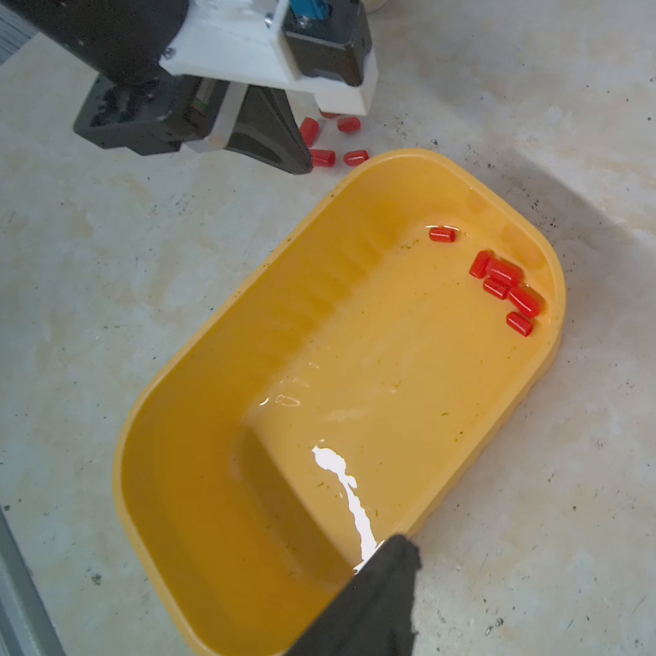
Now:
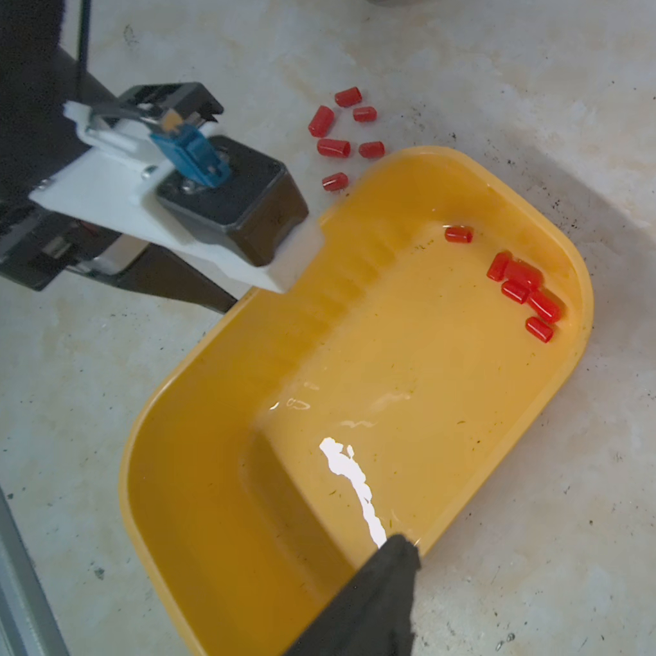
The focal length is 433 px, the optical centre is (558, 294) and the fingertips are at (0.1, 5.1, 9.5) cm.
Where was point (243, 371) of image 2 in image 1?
[235, 366]
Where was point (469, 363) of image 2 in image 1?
[453, 358]
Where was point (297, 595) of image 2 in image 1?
[288, 584]
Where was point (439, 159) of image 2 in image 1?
[421, 162]
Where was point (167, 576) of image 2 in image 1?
[161, 570]
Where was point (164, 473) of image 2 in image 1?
[157, 473]
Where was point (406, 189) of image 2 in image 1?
[390, 191]
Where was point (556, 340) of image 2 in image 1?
[535, 334]
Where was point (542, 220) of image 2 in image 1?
[519, 219]
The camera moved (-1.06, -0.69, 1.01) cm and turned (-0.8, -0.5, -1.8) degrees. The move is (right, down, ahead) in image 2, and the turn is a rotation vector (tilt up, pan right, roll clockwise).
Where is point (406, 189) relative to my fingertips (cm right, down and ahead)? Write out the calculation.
Match in image 1: (390, 191)
Lens distortion: small
With the camera's turn undone = (390, 191) rotated by (0.8, 0.5, 1.8) degrees = (397, 180)
Shift in x = 397 - 406 = -9 px, too small to triangulate
Depth by eye ≈ 26.8 cm
Right of the camera ≈ -9.4 cm
Down from the camera ≈ -6.1 cm
From the fingertips = (right, down, depth) - fingertips = (-9.4, -6.1, 26.8) - (0.1, 5.1, 9.5) = (-9.5, -11.2, 17.3) cm
Between the fingers? no
